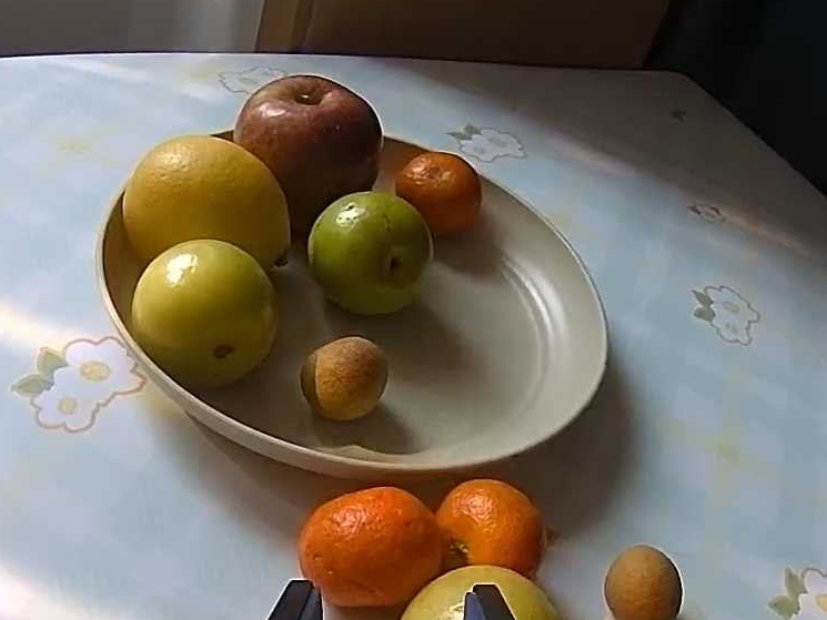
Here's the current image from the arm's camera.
Q: To swap the places of the small tangerine near (440, 191) and the dark apple, which way in the image must the small tangerine near (440, 191) move, left or right?
A) right
B) left
A: B) left
Q: If you scanned the image starting at its right edge, which would you reach last, the small tangerine near (440, 191) or the dark apple?
A) the small tangerine
B) the dark apple
A: B) the dark apple
